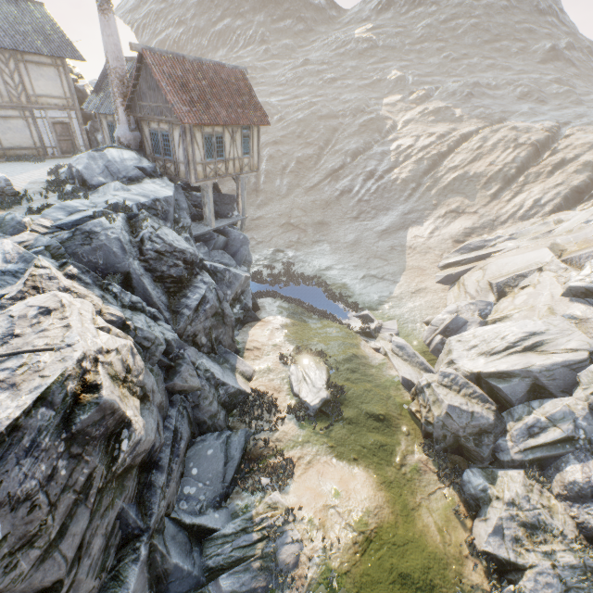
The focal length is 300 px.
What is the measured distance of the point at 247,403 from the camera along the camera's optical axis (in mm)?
13047

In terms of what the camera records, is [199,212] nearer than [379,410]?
No

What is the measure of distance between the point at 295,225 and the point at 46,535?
110 feet

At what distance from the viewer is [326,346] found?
18.5 m

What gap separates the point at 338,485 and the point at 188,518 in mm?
5118

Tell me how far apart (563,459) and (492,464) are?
2.82 m

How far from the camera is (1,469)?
3799 millimetres

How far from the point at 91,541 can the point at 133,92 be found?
1937 cm

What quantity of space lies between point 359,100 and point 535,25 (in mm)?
62689

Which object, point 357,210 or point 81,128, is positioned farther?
point 357,210

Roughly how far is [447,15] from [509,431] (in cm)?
10675

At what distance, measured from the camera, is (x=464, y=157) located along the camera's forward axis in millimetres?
38188

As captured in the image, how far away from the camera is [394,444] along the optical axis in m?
13.2

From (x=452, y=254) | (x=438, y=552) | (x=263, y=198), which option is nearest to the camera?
(x=438, y=552)

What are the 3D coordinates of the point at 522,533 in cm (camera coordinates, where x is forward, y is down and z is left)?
(967, 772, -736)

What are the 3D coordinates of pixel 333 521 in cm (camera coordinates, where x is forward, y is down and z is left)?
(961, 728, -119)

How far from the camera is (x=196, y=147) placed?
16.4 meters

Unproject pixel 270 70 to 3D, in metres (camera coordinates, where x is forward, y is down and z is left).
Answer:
(72.38, -55.07, 6.45)

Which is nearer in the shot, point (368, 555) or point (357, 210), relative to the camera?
point (368, 555)

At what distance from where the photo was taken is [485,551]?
9.76m

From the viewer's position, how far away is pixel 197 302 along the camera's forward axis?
12.6 m

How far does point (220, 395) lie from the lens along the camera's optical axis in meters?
11.6

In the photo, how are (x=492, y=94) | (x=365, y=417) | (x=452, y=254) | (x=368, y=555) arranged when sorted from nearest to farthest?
(x=368, y=555), (x=365, y=417), (x=452, y=254), (x=492, y=94)
